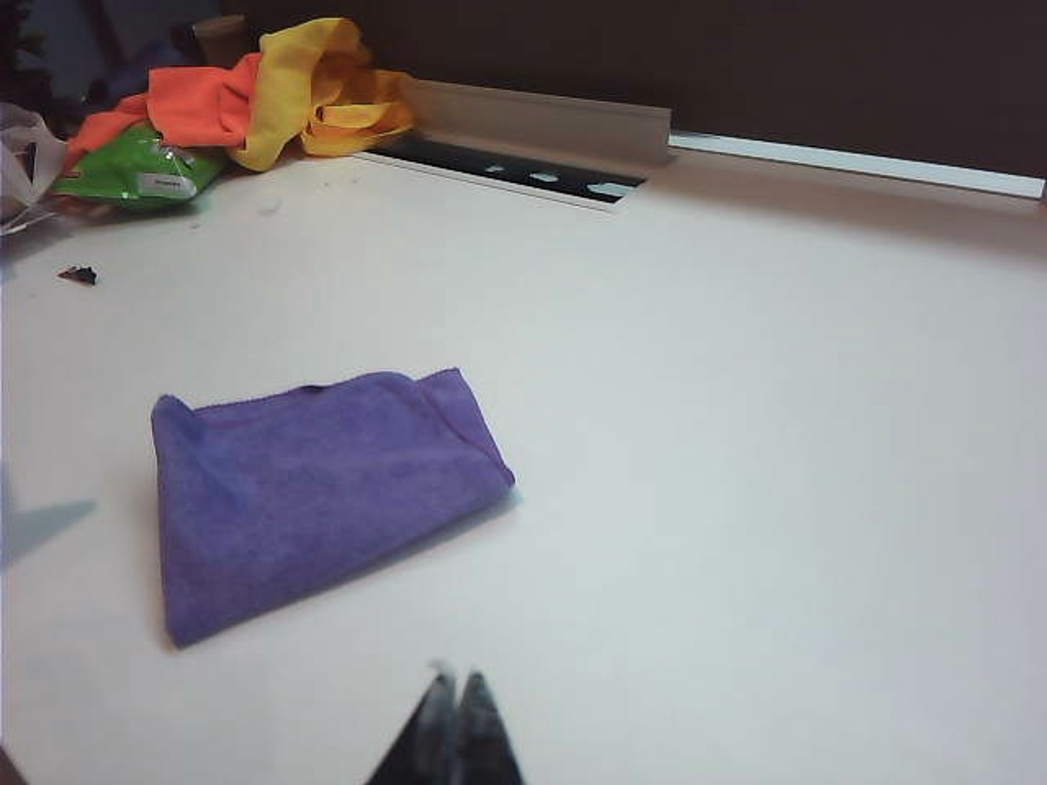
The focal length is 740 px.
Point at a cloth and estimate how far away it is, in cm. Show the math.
Location: (313, 489)
Opposite edges: (159, 528), (475, 397)
Apparent size = √((475 − 159)² + (528 − 397)²) = 342 px
True size ≈ 18.7 cm
Distance from the camera = focal length × true size / apparent size = 740 × 18.7 / 342 = 40.5 cm
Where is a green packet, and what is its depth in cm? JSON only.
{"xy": [138, 169], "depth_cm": 75.8}
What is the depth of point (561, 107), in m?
0.77
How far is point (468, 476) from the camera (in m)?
0.38
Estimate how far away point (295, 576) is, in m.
0.35
